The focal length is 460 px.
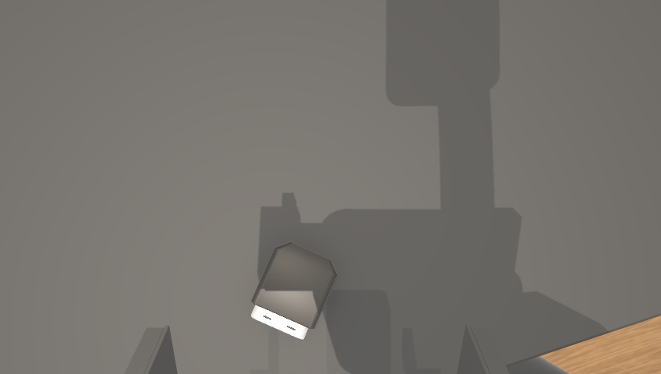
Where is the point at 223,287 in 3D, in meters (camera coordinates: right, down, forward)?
(-0.060, 0.056, 0.256)

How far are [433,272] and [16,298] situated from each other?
233mm

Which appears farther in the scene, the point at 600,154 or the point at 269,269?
the point at 600,154

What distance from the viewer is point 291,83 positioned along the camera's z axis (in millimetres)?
267

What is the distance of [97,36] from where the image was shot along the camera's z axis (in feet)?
0.875

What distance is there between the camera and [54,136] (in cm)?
26.1

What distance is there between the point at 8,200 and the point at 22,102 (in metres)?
0.057

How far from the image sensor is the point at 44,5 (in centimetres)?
26.8

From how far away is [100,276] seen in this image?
0.255 meters

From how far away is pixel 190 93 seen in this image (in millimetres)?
265

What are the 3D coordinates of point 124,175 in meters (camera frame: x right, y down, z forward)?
(-0.117, -0.006, 0.260)

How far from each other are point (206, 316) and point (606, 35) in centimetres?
28.6

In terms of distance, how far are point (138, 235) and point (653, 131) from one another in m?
0.305

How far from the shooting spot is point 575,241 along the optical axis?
263 mm

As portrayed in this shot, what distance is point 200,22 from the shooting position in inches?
10.59
